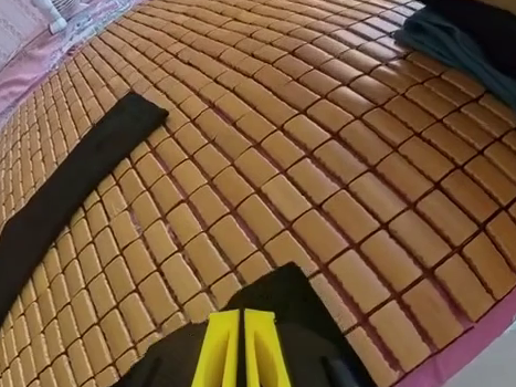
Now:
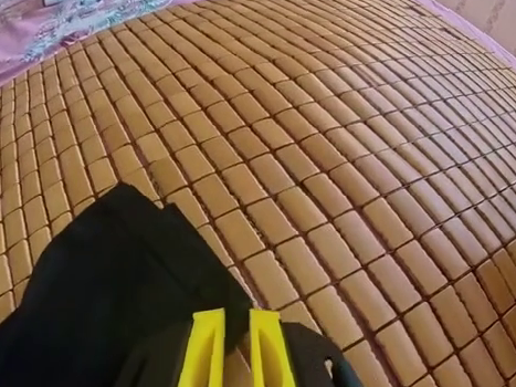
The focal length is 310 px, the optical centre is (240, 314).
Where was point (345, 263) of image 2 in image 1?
[204, 84]
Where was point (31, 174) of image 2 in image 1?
[56, 122]
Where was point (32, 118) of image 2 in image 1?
[55, 99]
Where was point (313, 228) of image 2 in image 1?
[190, 78]
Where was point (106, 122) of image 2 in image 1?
[95, 82]
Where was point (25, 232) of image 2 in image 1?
[53, 147]
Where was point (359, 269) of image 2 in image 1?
[213, 83]
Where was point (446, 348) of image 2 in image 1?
[268, 95]
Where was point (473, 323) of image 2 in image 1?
[292, 78]
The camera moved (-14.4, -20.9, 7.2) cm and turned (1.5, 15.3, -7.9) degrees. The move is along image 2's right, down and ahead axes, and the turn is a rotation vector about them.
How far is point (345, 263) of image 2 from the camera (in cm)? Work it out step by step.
Same point in image 1: (204, 84)
Lens distortion: too large to triangulate
Depth ≈ 19.3 cm
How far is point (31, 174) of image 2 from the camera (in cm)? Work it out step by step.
Same point in image 1: (56, 122)
Lens distortion: too large to triangulate
Depth ≈ 24.5 cm
